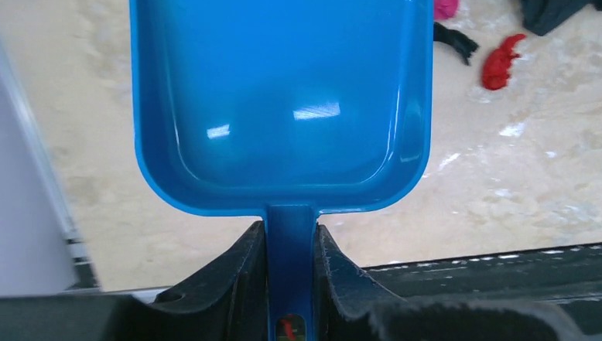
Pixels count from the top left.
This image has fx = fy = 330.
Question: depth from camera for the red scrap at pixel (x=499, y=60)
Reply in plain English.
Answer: The red scrap at pixel (x=499, y=60) sits about 31.0 cm away.

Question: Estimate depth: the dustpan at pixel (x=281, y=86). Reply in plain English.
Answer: The camera is 14.3 cm from the dustpan at pixel (x=281, y=86).

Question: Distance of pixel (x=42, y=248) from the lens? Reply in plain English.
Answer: Pixel (x=42, y=248) sits about 45.8 cm away.

